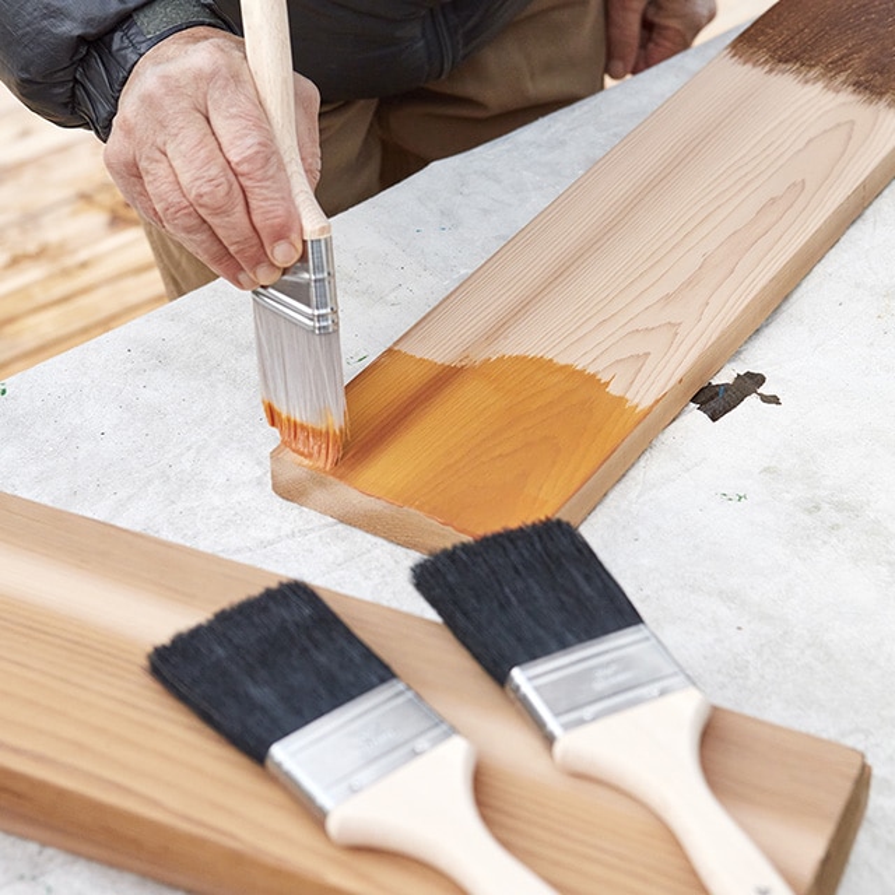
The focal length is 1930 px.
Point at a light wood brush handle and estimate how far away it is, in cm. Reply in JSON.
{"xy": [435, 822], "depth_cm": 60.7}
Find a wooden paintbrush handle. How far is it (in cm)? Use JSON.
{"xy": [671, 788], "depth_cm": 61.8}
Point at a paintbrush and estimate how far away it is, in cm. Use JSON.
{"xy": [340, 733], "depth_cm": 62.8}
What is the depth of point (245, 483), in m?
0.85
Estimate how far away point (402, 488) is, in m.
0.80
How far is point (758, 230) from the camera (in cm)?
93.7
